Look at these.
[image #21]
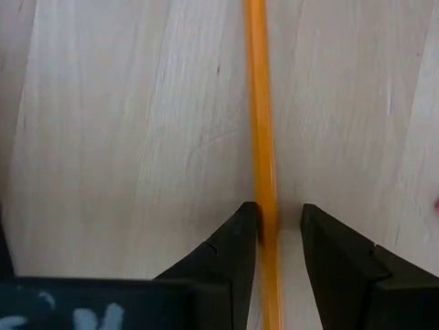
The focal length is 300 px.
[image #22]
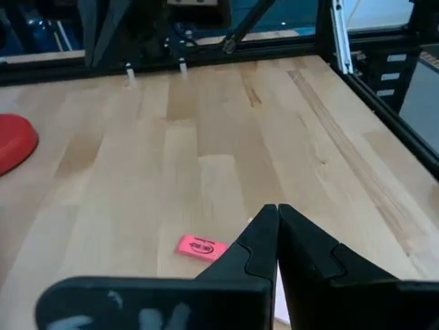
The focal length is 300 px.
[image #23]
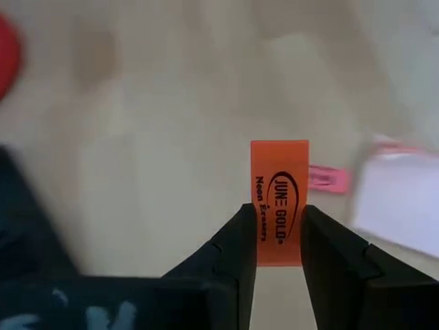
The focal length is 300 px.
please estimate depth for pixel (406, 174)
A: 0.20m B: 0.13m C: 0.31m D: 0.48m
A
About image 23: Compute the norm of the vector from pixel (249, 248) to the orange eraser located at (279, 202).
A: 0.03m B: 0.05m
A
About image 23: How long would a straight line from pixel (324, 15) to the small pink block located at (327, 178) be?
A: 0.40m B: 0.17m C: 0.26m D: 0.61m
B
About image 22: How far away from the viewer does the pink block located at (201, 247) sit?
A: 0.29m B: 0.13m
A
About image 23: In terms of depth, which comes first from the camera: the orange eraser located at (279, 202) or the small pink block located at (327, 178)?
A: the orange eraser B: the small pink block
A
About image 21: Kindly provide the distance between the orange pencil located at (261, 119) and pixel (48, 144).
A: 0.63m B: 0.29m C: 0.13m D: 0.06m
D
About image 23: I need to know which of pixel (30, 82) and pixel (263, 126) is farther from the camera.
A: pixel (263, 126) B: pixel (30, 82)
B
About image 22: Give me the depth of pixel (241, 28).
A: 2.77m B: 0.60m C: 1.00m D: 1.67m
B
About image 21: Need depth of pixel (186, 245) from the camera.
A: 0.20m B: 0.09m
B
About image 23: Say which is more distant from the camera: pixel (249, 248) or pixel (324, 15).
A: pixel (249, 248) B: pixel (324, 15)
B
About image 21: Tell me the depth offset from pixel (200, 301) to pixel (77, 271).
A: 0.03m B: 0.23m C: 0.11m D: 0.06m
D
